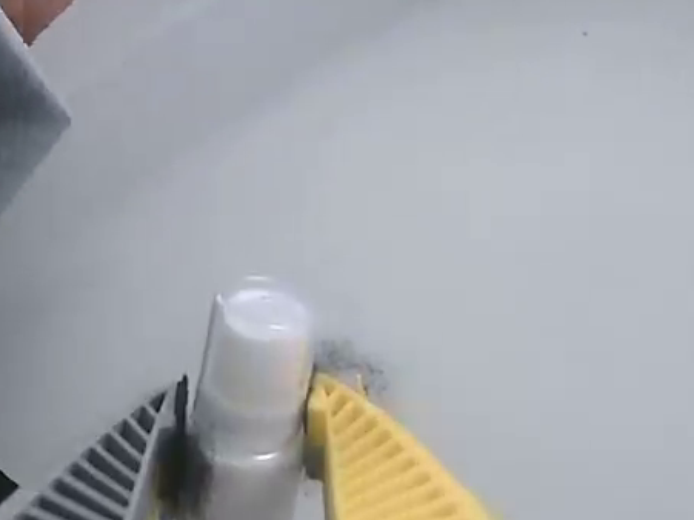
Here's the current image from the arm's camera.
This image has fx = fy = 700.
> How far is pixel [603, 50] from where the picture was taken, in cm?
About 127 cm from the camera.
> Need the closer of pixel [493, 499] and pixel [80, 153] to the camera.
Pixel [493, 499] is nearer the lens.
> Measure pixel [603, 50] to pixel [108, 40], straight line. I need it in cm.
About 111 cm.
